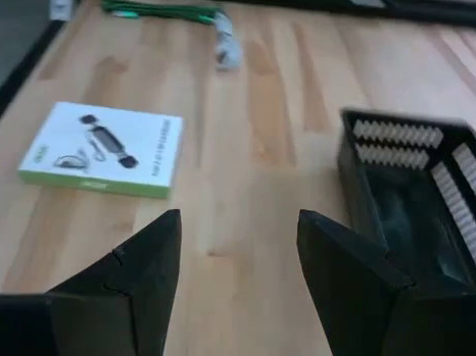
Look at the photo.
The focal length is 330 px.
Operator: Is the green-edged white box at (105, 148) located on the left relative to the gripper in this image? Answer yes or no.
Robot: yes
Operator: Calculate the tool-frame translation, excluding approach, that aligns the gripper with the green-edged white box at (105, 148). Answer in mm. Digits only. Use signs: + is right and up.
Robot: [-99, -23]
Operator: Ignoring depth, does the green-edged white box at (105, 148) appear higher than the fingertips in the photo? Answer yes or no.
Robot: yes
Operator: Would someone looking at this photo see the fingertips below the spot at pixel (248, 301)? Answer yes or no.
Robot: no
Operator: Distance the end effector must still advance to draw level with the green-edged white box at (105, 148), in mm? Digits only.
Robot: 162
